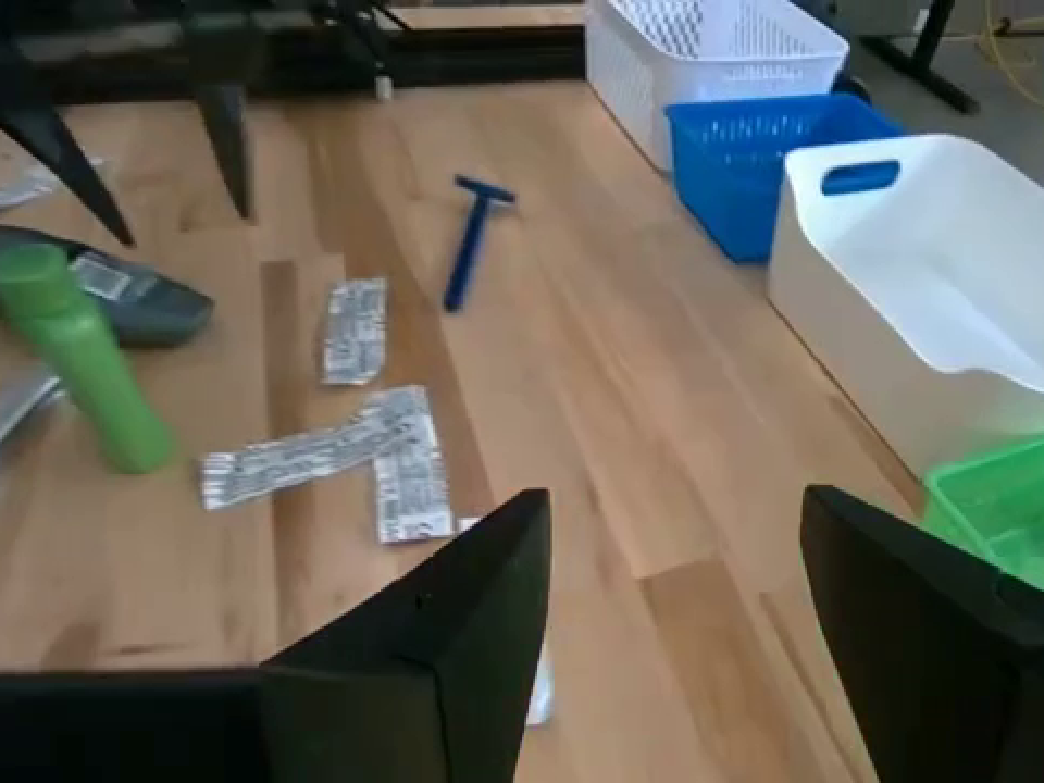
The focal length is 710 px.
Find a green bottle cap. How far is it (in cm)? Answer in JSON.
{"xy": [29, 275], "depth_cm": 23.2}
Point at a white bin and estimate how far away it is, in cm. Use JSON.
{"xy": [990, 322], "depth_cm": 42.5}
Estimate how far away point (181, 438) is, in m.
0.311
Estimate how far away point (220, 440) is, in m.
0.312
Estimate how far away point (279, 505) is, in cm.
29.2
